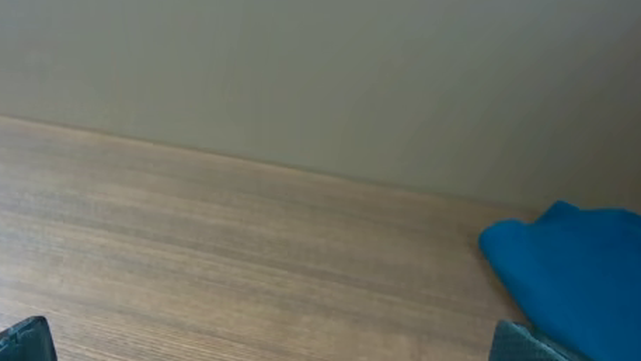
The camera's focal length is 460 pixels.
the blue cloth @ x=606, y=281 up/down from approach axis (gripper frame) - Down 19 cm.
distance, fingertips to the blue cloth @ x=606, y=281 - 44 cm.
